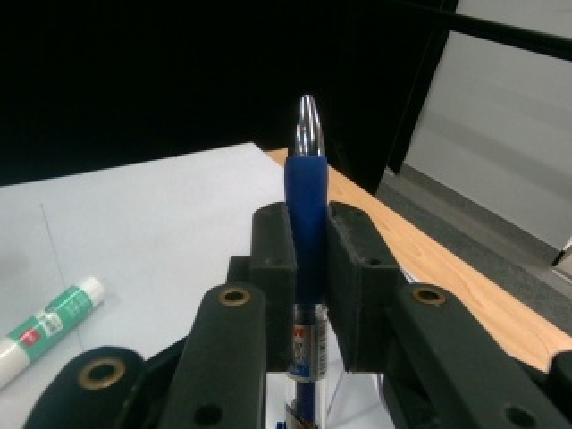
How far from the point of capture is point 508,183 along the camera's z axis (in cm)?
154.7

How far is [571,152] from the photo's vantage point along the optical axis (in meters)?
1.35

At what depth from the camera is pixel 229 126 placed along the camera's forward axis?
1048 millimetres

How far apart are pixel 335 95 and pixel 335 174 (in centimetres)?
87.6

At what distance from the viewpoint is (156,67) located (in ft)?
2.66

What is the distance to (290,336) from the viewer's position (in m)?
0.08

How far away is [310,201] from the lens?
98 millimetres

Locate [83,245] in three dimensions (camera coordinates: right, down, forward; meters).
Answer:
(-0.198, 0.030, 0.370)

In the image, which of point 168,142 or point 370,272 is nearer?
point 370,272

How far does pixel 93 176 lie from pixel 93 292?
213mm

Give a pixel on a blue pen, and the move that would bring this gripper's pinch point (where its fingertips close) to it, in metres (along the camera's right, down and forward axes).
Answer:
(306, 190), offset (0.000, -0.014, -0.016)

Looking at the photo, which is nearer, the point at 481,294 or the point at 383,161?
the point at 481,294

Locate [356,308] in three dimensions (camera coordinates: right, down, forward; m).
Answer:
(0.014, 0.018, 0.077)

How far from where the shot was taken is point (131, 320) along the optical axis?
1.009 feet

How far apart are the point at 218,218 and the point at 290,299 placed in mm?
362

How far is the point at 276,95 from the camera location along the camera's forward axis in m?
1.13

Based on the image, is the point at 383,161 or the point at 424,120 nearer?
the point at 383,161

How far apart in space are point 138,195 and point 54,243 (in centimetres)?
10.8
